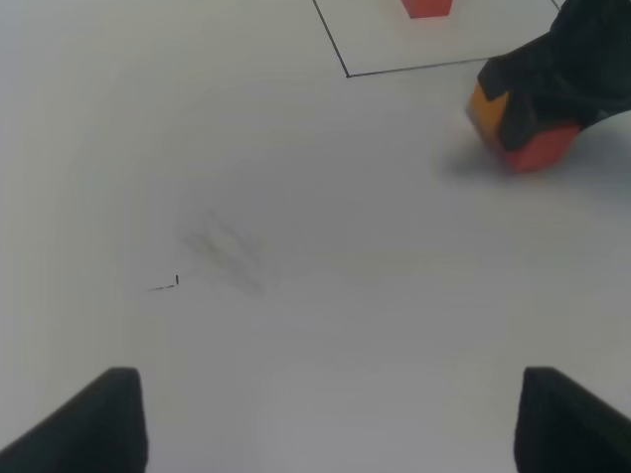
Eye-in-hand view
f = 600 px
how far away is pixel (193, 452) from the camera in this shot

0.328 m.

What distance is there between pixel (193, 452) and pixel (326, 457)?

Close to 0.072 m.

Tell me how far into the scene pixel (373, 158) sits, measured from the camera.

Pixel (373, 158) sits about 0.457 m away.

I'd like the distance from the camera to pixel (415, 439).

I'd estimate 0.340 m.

